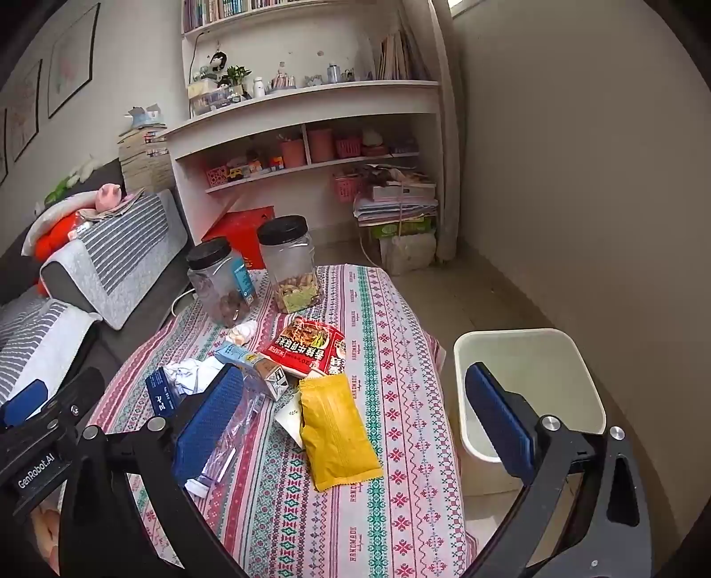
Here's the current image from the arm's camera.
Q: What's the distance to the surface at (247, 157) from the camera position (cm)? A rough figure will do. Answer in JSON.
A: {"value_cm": 105}
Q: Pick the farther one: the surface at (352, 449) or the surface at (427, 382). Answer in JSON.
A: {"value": "surface at (427, 382)"}
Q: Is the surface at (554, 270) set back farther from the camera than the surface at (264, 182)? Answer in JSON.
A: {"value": false}
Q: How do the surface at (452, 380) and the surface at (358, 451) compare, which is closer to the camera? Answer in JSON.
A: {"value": "surface at (358, 451)"}
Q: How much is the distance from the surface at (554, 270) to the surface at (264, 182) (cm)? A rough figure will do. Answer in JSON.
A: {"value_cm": 126}
